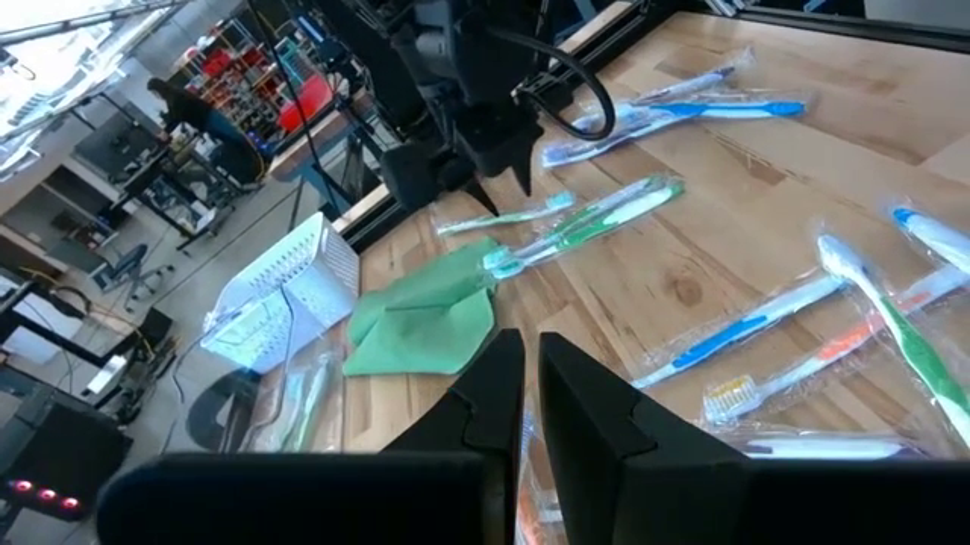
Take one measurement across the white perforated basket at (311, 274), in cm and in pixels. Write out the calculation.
Real size ≈ 21.0 cm
Edges: (215, 353), (351, 248)
Size in the image = √((351 - 215)² + (353 - 248)²) = 172 px
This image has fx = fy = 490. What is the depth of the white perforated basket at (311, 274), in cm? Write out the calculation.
Distance from the camera = focal length · real size / size in the image = 490 · 21.0 / 172 = 59.8 cm
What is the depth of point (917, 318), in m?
0.241
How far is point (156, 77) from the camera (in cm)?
479.4
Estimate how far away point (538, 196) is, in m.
0.536
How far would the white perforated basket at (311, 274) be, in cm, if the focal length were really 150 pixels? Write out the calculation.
Distance from the camera = focal length · real size / size in the image = 150 · 21.0 / 172 = 18.3 cm
